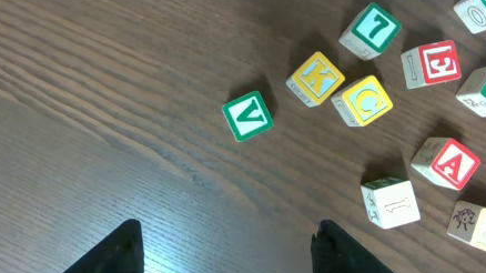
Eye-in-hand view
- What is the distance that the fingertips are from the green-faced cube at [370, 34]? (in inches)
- ~9.0 inches
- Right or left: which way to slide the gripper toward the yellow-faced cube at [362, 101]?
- right
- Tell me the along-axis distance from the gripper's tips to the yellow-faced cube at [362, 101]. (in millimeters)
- ~177 millimeters
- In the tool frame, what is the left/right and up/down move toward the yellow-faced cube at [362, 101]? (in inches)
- right 4.1 inches; down 1.5 inches
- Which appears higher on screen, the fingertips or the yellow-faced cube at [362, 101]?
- the yellow-faced cube at [362, 101]
